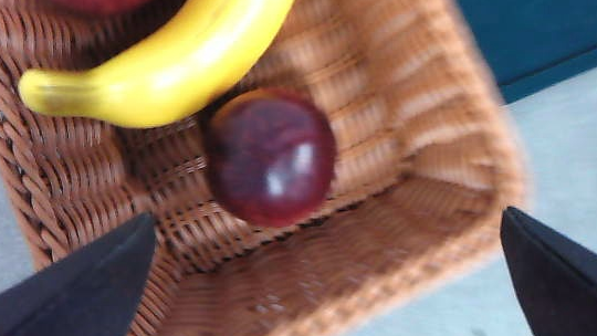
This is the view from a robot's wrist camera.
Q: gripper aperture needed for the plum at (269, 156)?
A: Roughly 0.054m.
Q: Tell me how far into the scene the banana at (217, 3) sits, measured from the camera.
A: The banana at (217, 3) sits about 0.220m away.
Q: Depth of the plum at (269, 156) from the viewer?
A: I'd say 0.197m.
